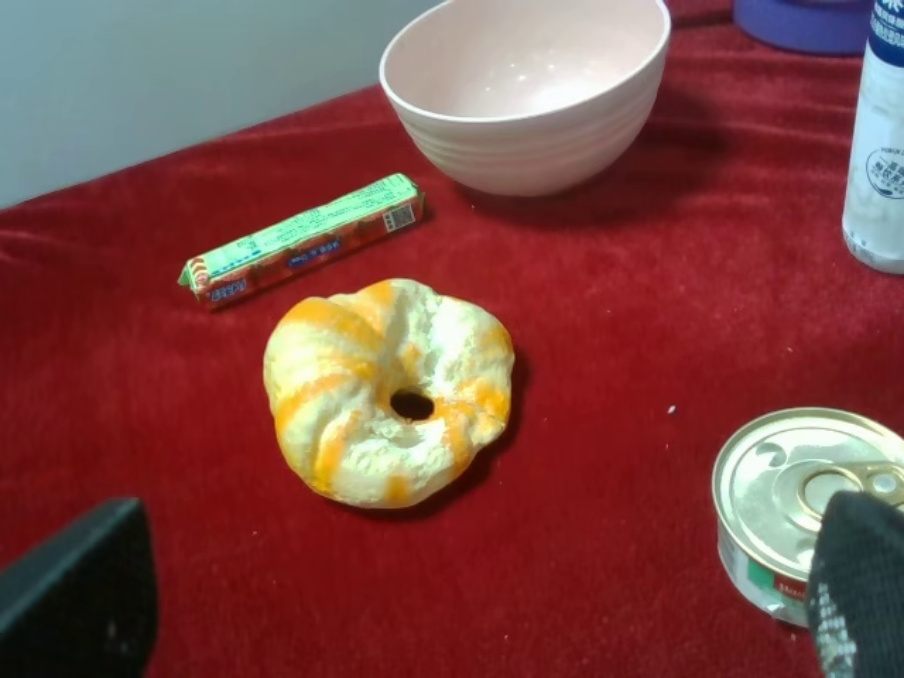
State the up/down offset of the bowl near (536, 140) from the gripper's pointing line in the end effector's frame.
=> 0.7 centimetres up
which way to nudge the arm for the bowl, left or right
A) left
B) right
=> B) right
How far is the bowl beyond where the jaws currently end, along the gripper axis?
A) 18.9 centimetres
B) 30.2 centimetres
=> B) 30.2 centimetres
